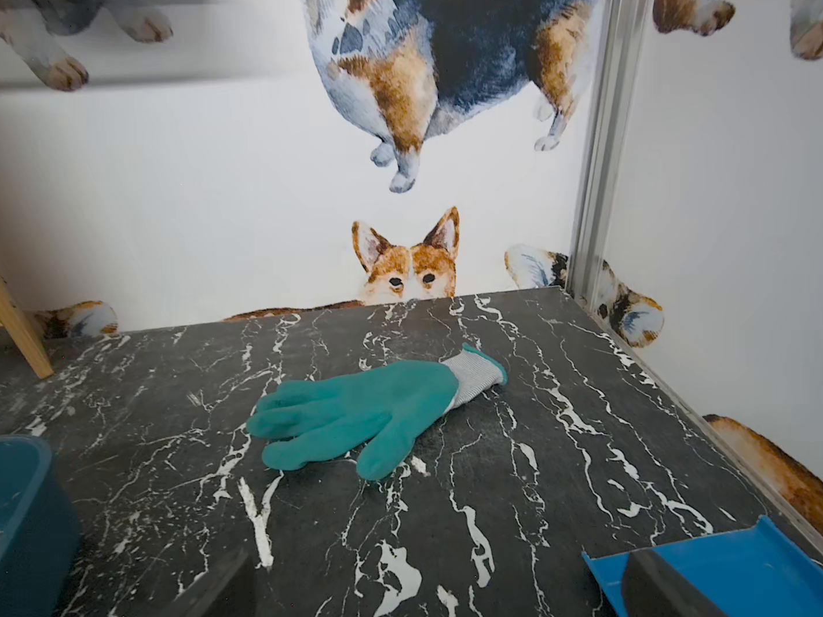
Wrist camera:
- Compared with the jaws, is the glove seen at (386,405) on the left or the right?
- Left
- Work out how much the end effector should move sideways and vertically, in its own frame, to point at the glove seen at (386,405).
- Left by 4.9 cm, down by 10.2 cm
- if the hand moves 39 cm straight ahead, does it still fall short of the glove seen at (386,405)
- No
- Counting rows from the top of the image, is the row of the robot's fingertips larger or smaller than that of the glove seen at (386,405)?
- Larger
